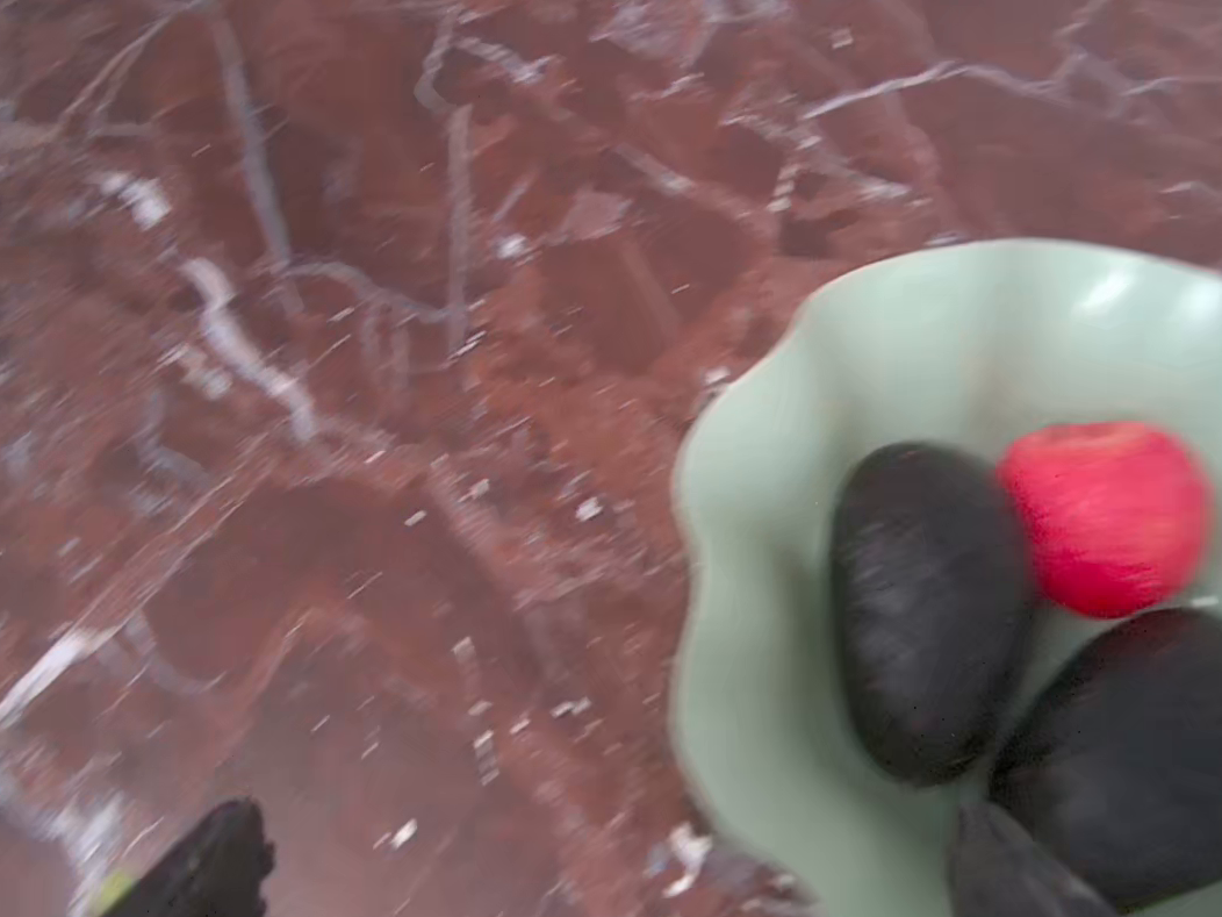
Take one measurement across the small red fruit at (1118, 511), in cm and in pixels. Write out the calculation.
Real size ≈ 5.4 cm
Opposite edges: (1030, 543), (1208, 479)
Size in pixels = √((1208 - 1030)² + (543 - 479)²) = 189 px
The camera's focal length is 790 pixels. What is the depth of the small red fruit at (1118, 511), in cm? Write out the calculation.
Distance from the camera = focal length · real size / size in pixels = 790 · 5.4 / 189 = 22.6 cm
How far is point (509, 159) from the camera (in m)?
0.377
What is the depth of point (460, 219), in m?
0.362
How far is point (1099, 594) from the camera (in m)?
0.224
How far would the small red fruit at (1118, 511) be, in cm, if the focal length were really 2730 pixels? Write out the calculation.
Distance from the camera = focal length · real size / size in pixels = 2730 · 5.4 / 189 = 78.0 cm
